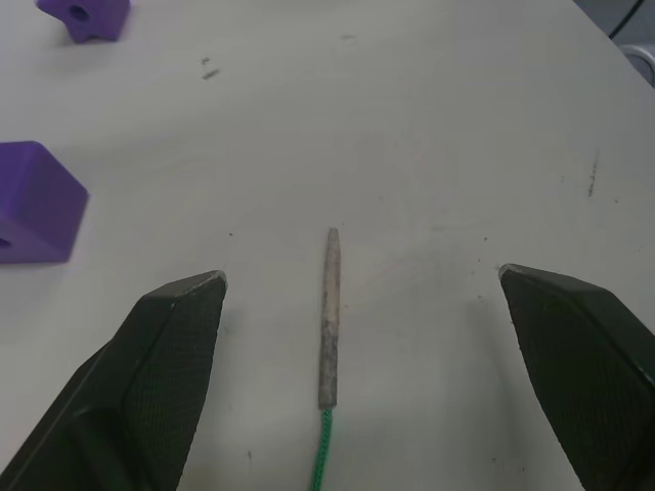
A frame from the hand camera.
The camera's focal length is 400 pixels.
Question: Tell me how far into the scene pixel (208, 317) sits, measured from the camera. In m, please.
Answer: The depth is 0.093 m.

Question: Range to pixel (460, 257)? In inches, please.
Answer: It's 4.9 in away.

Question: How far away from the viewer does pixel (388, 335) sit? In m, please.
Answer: It's 0.114 m away.

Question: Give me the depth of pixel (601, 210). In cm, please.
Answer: 12.8 cm from the camera.

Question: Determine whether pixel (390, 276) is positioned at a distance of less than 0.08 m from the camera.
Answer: No

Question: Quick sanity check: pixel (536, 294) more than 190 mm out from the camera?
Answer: No

